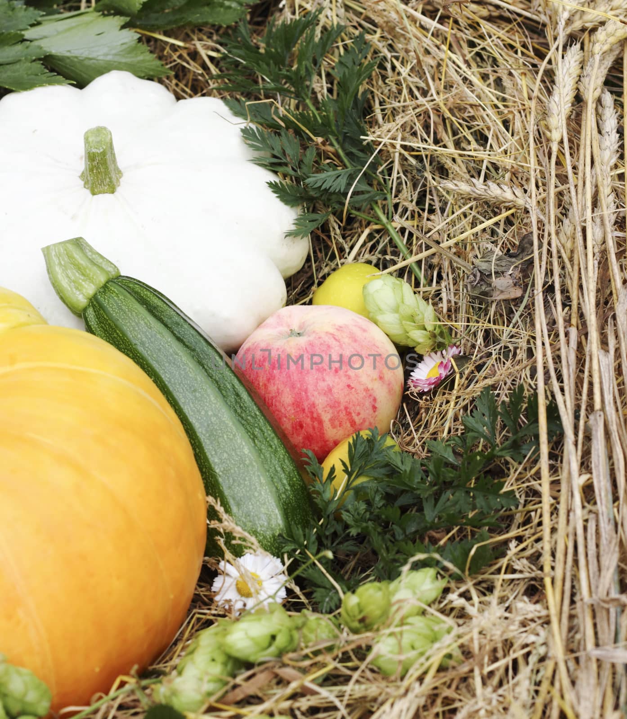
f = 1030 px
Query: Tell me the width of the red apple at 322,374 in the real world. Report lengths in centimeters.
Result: 7.9 centimeters.
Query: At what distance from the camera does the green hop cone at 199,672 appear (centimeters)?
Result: 35.9 centimeters.
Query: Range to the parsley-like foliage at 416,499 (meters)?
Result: 0.437 meters.
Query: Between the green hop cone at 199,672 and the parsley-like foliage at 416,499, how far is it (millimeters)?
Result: 125 millimeters.
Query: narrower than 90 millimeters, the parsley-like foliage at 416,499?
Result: Yes.
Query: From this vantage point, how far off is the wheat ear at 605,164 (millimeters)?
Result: 486 millimeters.
